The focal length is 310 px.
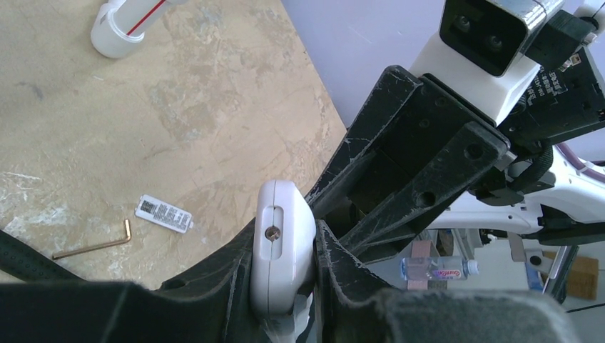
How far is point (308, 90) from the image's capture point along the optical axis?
62.3cm

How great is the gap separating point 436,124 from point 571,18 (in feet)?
0.218

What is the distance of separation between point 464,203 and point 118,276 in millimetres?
440

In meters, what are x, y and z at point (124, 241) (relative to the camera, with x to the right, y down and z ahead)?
(-0.173, 0.064, 0.288)

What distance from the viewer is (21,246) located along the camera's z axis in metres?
0.221

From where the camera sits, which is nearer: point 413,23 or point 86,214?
point 86,214

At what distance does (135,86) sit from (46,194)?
0.140 m

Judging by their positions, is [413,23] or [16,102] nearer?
[16,102]

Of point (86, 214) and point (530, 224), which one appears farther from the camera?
point (530, 224)

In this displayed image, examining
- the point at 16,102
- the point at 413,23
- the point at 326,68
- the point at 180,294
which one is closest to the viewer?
the point at 180,294

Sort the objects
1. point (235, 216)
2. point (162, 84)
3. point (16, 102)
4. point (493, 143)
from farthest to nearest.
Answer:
point (235, 216)
point (162, 84)
point (16, 102)
point (493, 143)

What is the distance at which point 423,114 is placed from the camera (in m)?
0.166

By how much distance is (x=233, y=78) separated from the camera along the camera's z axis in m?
0.455

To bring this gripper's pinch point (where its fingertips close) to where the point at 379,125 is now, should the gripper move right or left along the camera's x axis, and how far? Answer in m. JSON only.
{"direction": "right", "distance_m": 0.048}

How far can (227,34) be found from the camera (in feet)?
1.518

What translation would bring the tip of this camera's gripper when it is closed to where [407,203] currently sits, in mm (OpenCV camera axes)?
(60, -9, 10)

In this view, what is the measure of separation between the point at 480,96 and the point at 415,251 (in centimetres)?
77.1

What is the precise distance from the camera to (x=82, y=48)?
29.5 centimetres

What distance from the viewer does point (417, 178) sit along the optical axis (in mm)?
159

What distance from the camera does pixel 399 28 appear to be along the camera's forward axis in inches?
23.87

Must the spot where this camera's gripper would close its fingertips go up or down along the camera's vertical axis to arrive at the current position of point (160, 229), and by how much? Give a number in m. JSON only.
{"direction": "down", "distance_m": 0.034}

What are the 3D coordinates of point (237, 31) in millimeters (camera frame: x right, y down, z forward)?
(-111, -225, 482)

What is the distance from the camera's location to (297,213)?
0.349ft

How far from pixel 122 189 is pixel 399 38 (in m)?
0.567

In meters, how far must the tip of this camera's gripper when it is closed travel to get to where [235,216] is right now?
0.272

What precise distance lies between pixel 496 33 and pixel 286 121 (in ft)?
1.390

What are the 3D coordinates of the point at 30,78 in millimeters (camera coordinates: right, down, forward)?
(-235, -81, 258)
